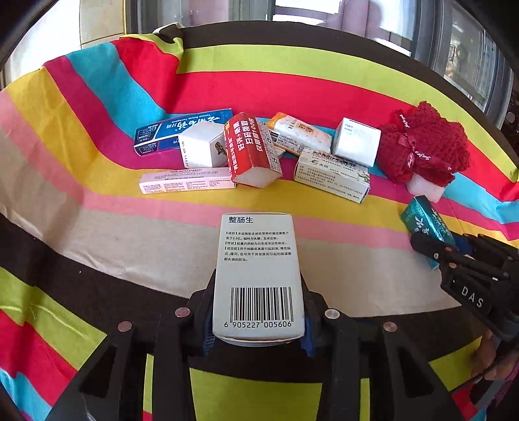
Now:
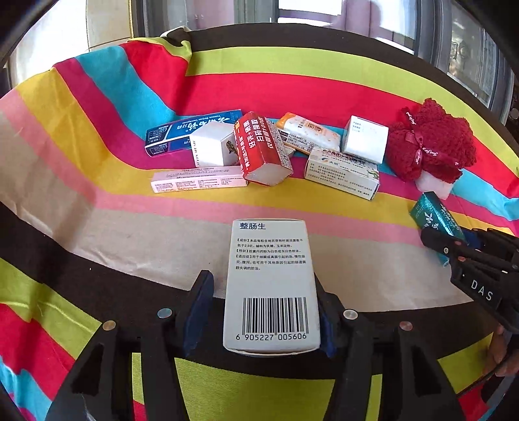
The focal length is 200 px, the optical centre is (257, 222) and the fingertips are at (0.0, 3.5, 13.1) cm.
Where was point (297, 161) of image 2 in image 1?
[286, 162]
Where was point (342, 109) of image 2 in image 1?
[334, 110]
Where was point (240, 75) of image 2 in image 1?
[232, 74]
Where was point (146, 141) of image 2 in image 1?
[135, 140]
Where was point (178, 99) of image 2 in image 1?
[169, 97]
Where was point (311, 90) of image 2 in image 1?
[305, 90]
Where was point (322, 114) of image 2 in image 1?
[314, 114]
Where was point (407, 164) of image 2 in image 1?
[398, 167]
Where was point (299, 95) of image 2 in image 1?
[292, 95]
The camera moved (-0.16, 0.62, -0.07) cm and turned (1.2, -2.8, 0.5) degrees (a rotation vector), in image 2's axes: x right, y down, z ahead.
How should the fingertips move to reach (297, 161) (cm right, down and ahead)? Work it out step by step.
In image 1: (286, 162)
Lens distortion: small
Corrected for the turn = (286, 162) rotated by (-1.2, 2.8, -0.5) degrees = (295, 166)
Shift in y = 166 − 161 = 5 px, too small to triangulate
Depth by eye ≈ 21.5 cm
Right of the camera ≈ 4.5 cm
Down from the camera ≈ -7.0 cm
Offset = (right, down, depth) − fingertips = (4.5, -7.0, 21.5) − (0.0, 3.5, 13.1) = (4.5, -10.5, 8.4) cm
Between the fingers? no
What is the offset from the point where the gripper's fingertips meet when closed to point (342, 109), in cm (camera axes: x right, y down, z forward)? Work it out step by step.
In image 1: (334, 110)
Lens distortion: too large to triangulate
Depth by eye ≈ 22.1 cm
Right of the camera ≈ 11.5 cm
Down from the camera ≈ -15.4 cm
Offset = (right, down, depth) − fingertips = (11.5, -15.4, 22.1) − (0.0, 3.5, 13.1) = (11.5, -18.9, 9.0) cm
Between the fingers? no
